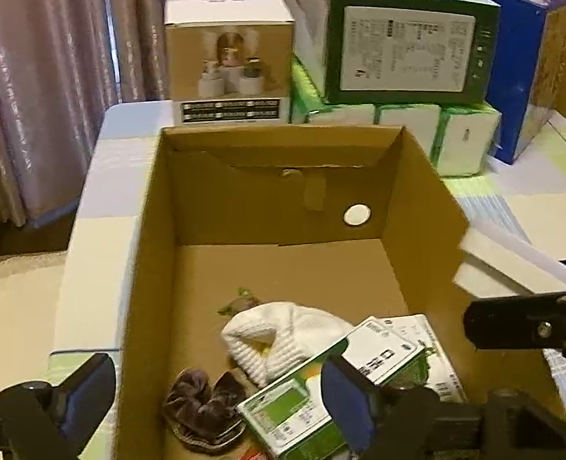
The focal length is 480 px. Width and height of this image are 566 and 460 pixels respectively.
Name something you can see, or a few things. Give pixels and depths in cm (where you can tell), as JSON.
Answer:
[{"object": "white knit hat", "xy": [284, 336], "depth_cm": 32.3}, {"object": "purple scrunchie", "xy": [204, 404], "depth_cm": 30.0}, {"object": "open cardboard box", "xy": [149, 249]}, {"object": "green carton", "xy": [297, 410], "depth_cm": 27.8}]

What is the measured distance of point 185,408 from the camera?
295 mm

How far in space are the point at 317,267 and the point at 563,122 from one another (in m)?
0.619

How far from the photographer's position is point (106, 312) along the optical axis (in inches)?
15.54

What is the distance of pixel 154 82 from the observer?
147.7 centimetres

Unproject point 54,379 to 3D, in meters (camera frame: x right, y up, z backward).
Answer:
(-0.179, -0.119, -0.338)

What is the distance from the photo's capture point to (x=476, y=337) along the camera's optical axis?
6.65 inches

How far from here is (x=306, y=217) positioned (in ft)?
1.491

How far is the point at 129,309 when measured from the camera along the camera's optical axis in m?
0.232

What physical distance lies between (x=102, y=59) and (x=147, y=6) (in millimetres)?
231

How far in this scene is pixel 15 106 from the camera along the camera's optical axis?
4.521ft

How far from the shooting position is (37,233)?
157.5 centimetres

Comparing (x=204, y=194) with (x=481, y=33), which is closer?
(x=204, y=194)

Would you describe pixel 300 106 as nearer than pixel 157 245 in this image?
No

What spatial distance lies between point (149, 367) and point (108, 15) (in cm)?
134.3

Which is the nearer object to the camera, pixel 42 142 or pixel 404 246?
pixel 404 246

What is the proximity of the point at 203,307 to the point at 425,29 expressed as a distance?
14.22 inches

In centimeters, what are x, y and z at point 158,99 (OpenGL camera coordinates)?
(-40.2, 43.4, -151.5)
